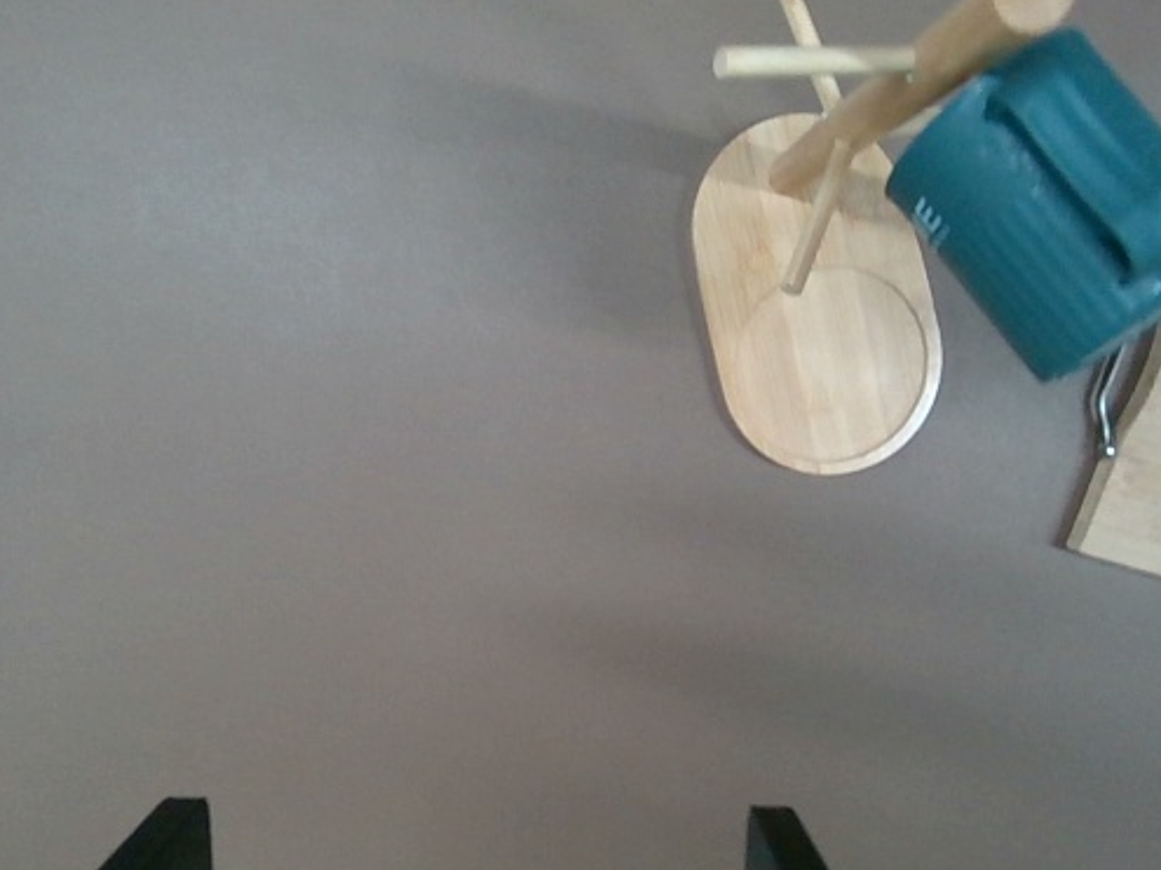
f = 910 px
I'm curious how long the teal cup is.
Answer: Around 10.0 cm
